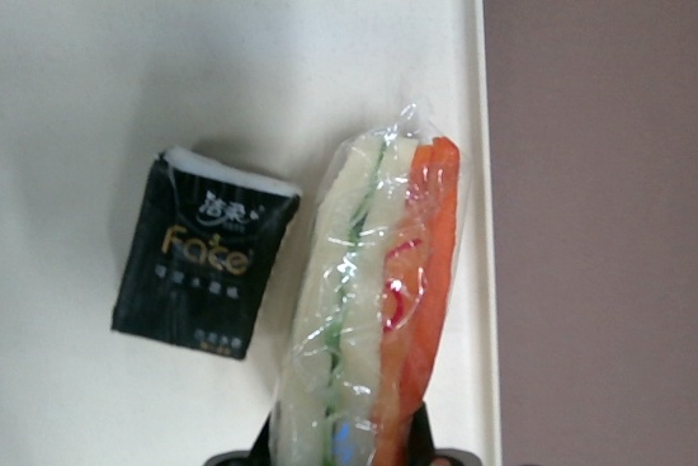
depth order the tray vs the sandwich - farther: the tray
the small black packet width across: 0.051 m
Euclidean the small black packet @ (202, 260)–the tray @ (86, 64): 0.091 m
